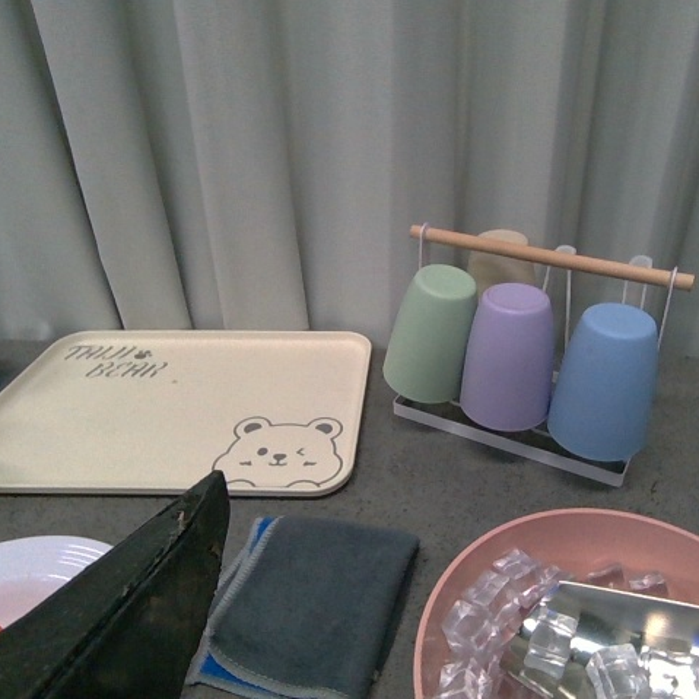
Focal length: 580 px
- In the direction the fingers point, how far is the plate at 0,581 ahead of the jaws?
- Estimated 19.6 centimeters.
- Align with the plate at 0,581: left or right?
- left
